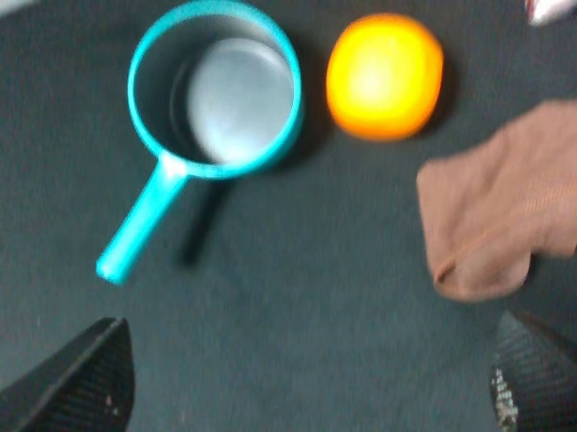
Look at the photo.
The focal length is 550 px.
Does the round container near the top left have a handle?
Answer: Yes, it does.
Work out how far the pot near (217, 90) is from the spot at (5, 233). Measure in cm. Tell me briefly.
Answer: Estimated: 20.2 cm.
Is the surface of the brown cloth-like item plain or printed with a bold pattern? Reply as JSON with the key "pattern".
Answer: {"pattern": "plain"}
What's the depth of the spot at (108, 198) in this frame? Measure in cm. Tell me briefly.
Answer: 42.2 cm or so.
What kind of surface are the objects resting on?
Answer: They are resting on a dark, flat surface.
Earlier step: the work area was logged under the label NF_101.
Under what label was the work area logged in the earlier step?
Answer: The work area was logged under the label NF_101.
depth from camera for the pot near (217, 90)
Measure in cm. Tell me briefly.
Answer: Close to 41.3 cm.
